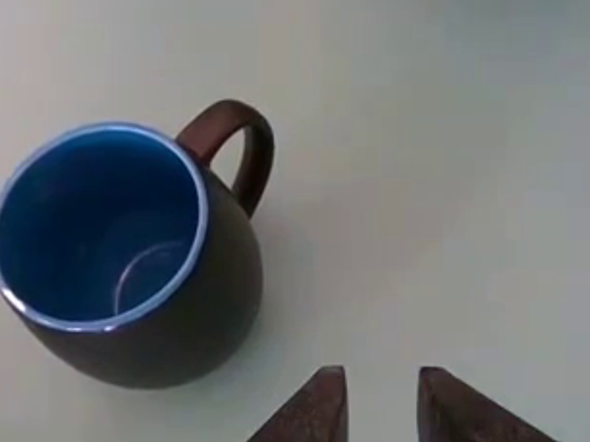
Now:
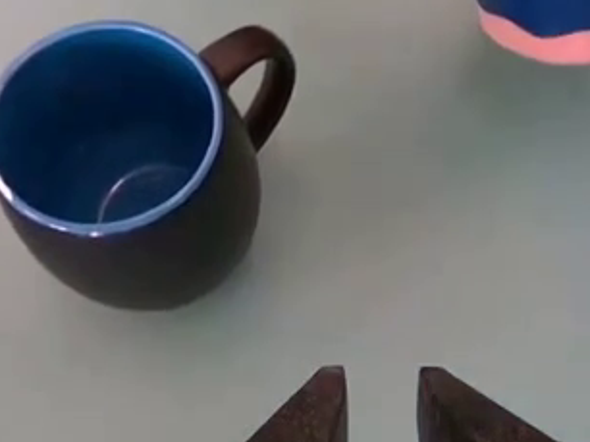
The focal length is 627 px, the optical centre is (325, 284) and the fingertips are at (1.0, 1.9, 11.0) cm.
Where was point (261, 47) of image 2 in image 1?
[236, 118]
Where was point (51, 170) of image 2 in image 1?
[59, 274]
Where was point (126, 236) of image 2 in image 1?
[138, 323]
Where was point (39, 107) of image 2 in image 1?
[38, 216]
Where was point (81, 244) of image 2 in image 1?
[98, 339]
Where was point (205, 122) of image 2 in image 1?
[191, 202]
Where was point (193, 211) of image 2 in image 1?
[193, 290]
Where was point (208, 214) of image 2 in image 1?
[208, 291]
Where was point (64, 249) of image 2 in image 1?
[84, 347]
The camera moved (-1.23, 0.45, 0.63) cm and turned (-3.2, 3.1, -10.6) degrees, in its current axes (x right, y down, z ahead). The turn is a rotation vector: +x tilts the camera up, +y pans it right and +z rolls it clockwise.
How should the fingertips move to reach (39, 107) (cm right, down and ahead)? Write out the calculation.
Match in image 1: (38, 216)
Lens distortion: small
Corrected for the turn = (38, 216) rotated by (3.2, -3.1, 10.6) degrees = (14, 121)
Parallax in x = 14 - 39 = -25 px
Pixels from centre = 14 - 325 = -311 px
Depth = (focal length · move right - pixels from centre · move ahead) / parallax = (627 · (-1.23) - (-311) · 0.63) / (-25) = (-771.21 - (-195.93)) / (-25) = -575.28 / (-25) = 23.0 cm
Right of the camera ≈ -10.6 cm
Down from the camera ≈ -6.6 cm
From the fingertips = (right, down, depth) - fingertips = (-10.6, -6.6, 23.0) - (1.0, 1.9, 11.0) = (-11.6, -8.5, 12.0) cm
Between the fingers? no
